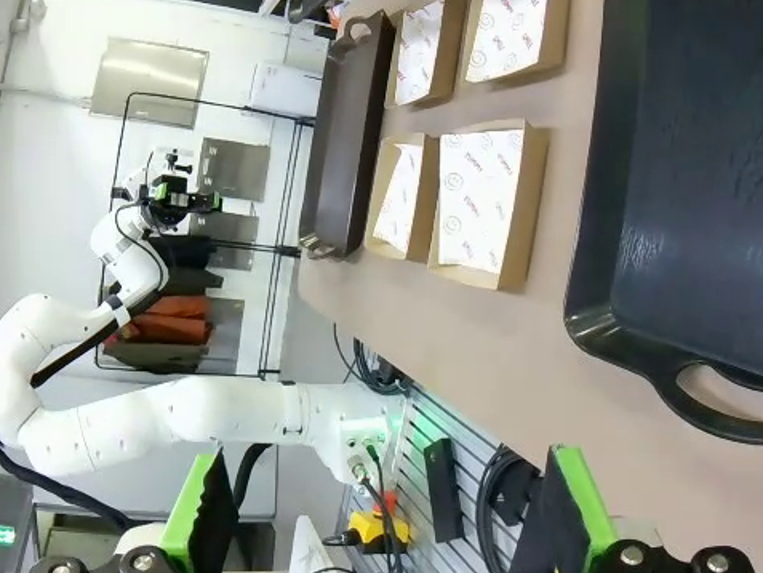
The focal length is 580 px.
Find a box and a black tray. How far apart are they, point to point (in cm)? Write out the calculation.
Box: pixel (506, 236), depth ≈ 50.0 cm
Black tray: pixel (730, 252), depth ≈ 29.1 cm
Difference across the image ≈ 9.4 cm
Depth difference = 50.0 − 29.1 = 20.9 cm
Total distance = √(difference across the image² + depth difference²) = √(9.4² + 20.9²) = 22.9 cm
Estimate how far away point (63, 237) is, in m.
3.91
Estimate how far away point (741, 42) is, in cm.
27.9
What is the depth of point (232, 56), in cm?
405.2
